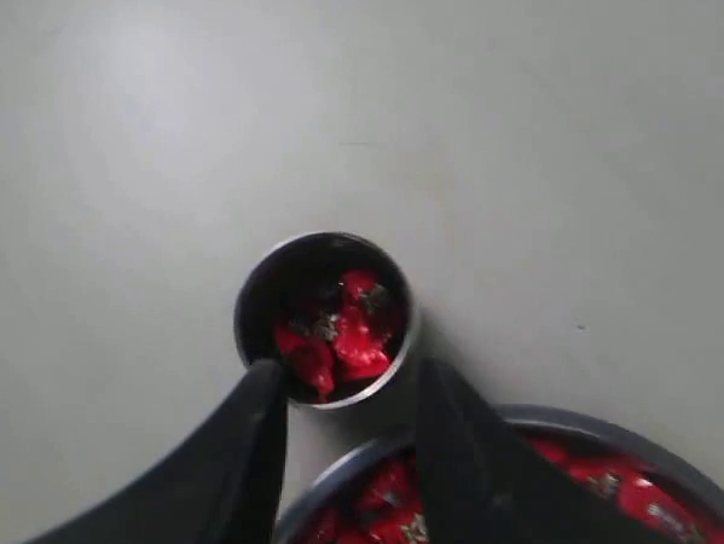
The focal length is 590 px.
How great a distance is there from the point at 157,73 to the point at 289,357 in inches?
7.27

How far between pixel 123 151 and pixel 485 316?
208 millimetres

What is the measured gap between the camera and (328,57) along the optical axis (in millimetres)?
317

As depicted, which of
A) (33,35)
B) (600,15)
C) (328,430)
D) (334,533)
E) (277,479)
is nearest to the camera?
(277,479)

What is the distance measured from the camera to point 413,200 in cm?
30.0

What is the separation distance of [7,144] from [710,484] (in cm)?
37.2

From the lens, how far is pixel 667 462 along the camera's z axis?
23.9 centimetres

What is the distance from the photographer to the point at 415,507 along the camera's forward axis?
0.856 feet

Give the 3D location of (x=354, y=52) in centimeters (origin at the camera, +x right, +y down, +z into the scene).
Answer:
(-0.4, -11.8, 31.6)

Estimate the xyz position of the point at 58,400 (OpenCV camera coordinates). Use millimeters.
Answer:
(-150, 63, 299)

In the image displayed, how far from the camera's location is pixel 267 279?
0.760 feet

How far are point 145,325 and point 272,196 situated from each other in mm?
91

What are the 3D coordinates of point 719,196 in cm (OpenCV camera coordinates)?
(17.0, -3.6, 28.7)

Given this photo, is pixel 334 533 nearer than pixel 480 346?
Yes

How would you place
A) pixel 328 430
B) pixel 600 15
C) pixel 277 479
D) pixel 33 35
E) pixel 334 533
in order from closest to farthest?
1. pixel 277 479
2. pixel 334 533
3. pixel 328 430
4. pixel 600 15
5. pixel 33 35

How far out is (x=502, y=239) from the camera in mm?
293

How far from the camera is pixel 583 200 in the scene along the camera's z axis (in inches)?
11.50

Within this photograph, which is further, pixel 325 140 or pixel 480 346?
pixel 325 140

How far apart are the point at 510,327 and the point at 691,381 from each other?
8.2 centimetres

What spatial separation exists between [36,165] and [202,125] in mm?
93

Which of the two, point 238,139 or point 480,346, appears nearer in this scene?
point 480,346

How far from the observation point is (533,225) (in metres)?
0.292

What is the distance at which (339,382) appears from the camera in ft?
0.825
